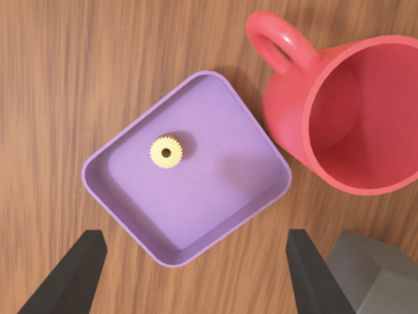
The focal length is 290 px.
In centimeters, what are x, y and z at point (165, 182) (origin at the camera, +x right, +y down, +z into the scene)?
(-3.1, 1.8, 20.5)

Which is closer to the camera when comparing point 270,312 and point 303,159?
point 303,159

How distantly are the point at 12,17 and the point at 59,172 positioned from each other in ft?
0.34

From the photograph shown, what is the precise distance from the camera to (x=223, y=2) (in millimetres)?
179

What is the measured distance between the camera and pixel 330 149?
19.9 cm

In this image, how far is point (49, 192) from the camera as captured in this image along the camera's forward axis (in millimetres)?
206

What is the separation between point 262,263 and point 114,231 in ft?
0.39

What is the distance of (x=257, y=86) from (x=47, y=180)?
0.16 m

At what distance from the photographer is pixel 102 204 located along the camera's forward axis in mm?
188

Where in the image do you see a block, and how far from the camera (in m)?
(376, 277), 0.180 m

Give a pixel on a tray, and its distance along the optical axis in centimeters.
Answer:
(204, 177), 20.5 centimeters

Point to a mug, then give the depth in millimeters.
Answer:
[346,107], 196 millimeters

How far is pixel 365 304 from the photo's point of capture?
18.3 centimetres

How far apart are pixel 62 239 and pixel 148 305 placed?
8.8cm

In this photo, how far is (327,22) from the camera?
0.18 m

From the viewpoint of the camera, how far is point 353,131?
19.6cm

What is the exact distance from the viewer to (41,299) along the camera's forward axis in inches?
3.35

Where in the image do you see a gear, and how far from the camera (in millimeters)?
(165, 156), 189 millimeters

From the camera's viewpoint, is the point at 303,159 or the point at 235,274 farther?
the point at 235,274

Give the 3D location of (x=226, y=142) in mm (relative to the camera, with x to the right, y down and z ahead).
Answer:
(12, -11, 199)
